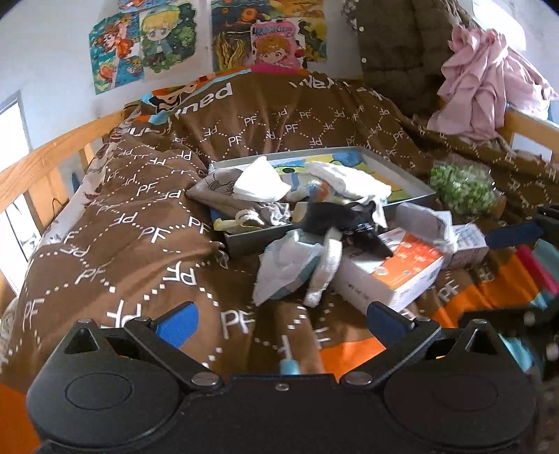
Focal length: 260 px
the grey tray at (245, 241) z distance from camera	12.5 inches
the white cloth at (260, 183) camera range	12.9 inches
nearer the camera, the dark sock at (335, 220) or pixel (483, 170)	the dark sock at (335, 220)
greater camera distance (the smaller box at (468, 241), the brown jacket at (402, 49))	the brown jacket
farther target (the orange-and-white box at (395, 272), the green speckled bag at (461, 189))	the green speckled bag
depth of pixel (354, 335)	8.5 inches
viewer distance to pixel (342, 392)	2.2 inches
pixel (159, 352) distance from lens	2.8 inches
